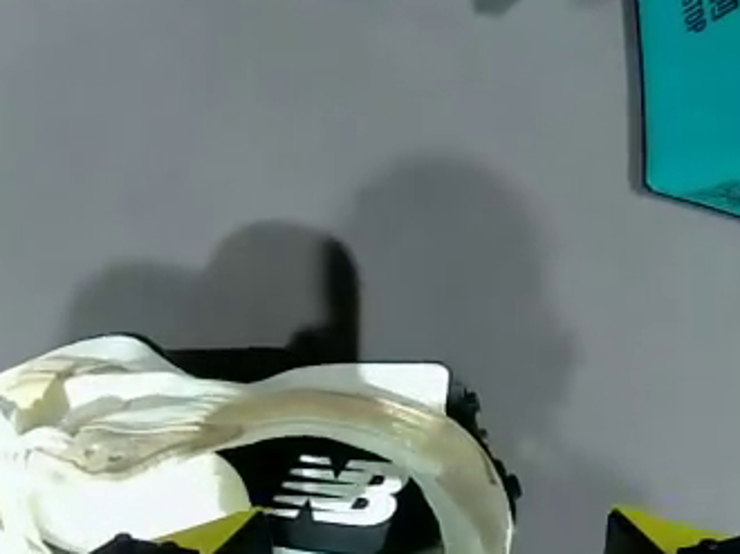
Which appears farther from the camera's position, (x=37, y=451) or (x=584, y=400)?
(x=584, y=400)

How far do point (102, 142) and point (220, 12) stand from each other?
0.304 ft

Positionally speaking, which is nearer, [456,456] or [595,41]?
[456,456]

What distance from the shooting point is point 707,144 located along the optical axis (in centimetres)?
18.0

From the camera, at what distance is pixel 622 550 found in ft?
0.26

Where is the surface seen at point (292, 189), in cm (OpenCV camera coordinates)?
(-3.7, -4.2, 22.4)

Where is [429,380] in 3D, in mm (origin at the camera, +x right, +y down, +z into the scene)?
(26, 46, 210)

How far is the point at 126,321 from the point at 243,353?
0.211 feet

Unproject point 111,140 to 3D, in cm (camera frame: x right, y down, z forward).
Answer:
(-13.9, -7.6, 22.0)

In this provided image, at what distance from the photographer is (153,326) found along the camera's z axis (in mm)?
217

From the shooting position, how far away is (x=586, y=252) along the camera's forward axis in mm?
230

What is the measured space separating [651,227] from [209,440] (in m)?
0.24

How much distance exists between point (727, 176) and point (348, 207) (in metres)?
0.18

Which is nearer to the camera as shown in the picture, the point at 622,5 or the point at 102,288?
the point at 102,288

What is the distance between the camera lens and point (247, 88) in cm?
22.5

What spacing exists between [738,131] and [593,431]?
173mm

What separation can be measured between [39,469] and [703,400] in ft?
1.10

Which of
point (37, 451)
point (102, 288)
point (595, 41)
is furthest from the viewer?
point (595, 41)

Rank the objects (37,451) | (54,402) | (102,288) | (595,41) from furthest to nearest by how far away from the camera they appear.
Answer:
(595,41), (102,288), (54,402), (37,451)

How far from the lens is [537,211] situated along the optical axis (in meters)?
0.23

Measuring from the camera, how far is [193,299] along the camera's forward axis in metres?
0.22

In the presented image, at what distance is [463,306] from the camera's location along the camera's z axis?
226 millimetres

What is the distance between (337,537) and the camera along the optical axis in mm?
173
